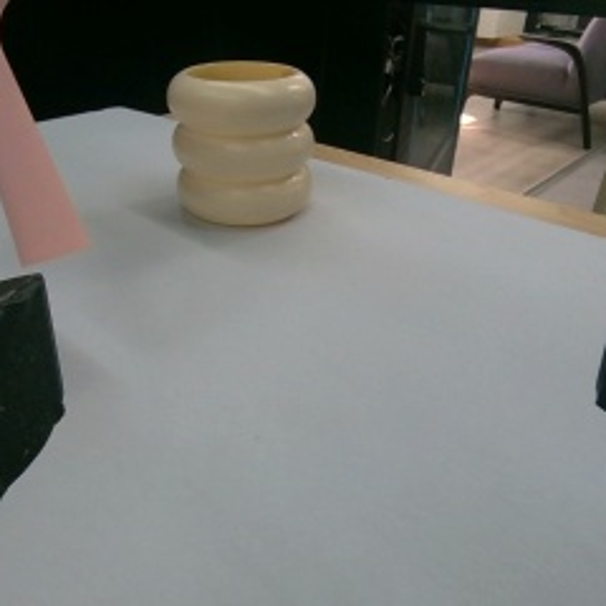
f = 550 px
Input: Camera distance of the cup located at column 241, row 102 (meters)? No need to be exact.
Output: ~0.35 meters
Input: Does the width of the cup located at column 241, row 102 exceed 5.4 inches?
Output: No
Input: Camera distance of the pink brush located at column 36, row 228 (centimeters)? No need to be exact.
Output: ~23 centimeters
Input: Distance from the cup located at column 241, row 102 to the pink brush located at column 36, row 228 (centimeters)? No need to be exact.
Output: ~17 centimeters
